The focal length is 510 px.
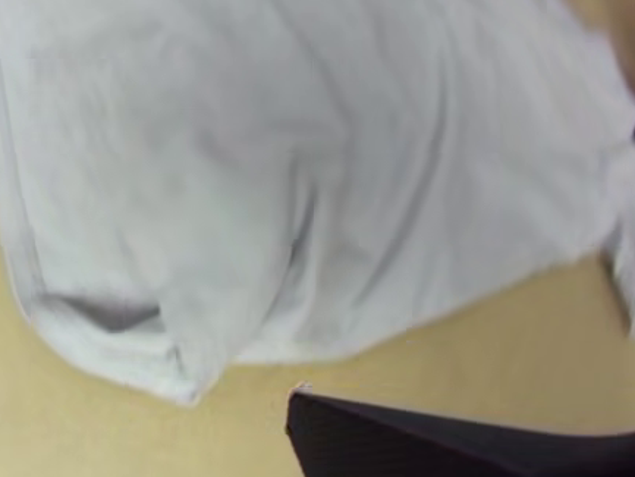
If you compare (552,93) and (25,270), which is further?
(552,93)

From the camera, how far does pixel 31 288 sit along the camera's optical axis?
0.24 m

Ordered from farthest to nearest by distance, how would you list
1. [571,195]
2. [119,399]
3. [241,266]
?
[571,195] > [241,266] > [119,399]

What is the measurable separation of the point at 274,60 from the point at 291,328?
0.616 ft

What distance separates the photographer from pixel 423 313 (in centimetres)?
31.3

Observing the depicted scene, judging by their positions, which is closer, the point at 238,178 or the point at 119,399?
the point at 119,399

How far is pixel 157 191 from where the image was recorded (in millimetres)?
286

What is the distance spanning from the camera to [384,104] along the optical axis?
363mm

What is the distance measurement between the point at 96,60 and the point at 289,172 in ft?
0.49

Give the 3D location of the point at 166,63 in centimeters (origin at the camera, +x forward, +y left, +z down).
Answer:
(32.1, 9.6, -12.0)

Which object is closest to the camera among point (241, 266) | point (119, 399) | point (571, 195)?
point (119, 399)

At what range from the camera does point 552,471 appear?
0.05 m

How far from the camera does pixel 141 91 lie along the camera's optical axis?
0.31 m

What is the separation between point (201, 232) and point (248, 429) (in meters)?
0.11

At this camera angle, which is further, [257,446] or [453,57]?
[453,57]

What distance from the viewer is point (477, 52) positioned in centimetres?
42.5

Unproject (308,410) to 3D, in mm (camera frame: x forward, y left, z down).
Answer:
(98, 1, 34)

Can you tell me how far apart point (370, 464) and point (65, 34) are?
34.3cm

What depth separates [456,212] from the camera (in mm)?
349

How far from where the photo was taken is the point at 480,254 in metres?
0.34

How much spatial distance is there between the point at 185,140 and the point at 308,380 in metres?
0.16

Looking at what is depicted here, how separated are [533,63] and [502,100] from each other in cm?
8.7

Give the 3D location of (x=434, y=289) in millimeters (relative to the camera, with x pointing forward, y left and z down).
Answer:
(321, -77, 31)
